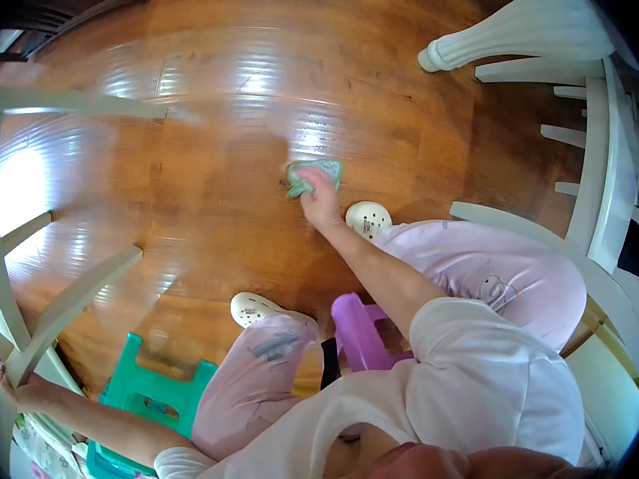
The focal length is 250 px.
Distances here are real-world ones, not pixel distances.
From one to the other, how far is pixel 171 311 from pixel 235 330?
206mm

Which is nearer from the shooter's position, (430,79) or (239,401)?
(239,401)

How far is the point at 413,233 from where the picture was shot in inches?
18.30

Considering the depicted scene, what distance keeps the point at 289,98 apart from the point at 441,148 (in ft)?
1.247

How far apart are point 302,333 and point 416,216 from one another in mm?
406

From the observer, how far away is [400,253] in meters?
0.474

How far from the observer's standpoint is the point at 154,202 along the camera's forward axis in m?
0.481

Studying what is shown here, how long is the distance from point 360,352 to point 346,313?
0.116 metres

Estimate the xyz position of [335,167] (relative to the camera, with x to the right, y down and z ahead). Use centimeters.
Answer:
(3.4, -15.3, 50.6)

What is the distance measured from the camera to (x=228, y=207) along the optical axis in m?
0.513

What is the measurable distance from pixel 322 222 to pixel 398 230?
18.8 centimetres

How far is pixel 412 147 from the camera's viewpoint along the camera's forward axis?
20.45 inches

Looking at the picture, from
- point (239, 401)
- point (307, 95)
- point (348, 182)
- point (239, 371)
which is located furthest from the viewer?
point (348, 182)

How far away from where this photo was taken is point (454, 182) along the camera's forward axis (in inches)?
22.33

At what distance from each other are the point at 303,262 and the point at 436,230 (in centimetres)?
30.7

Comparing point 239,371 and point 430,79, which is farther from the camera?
point 430,79

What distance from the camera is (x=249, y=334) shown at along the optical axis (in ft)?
1.673

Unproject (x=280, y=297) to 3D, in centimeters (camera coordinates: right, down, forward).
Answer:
(-10.1, 15.0, 61.6)

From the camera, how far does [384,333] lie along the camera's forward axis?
520 millimetres

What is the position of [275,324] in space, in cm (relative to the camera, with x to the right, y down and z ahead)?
(-10.4, 20.2, 55.6)

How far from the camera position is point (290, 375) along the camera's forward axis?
42.8 centimetres

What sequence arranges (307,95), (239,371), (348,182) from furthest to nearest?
(348,182) > (307,95) > (239,371)

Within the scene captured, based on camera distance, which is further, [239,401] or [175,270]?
[175,270]
